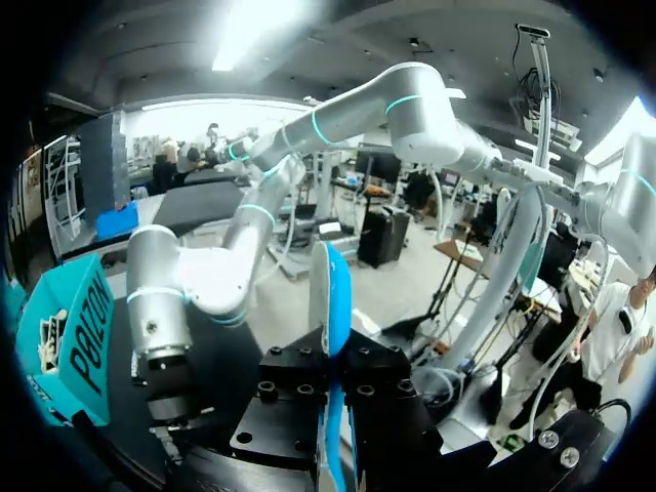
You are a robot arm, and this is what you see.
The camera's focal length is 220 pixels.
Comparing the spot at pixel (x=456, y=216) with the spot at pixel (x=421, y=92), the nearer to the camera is the spot at pixel (x=421, y=92).
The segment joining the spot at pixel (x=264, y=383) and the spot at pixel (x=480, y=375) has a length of 1.162 m.
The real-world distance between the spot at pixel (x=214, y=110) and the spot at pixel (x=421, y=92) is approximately 5.171 m.
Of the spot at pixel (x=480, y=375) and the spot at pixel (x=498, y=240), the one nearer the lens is the spot at pixel (x=498, y=240).
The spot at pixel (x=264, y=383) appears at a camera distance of 0.066 m.
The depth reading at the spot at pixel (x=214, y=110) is 3.508 m.
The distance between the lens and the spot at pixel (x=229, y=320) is 0.333 m.
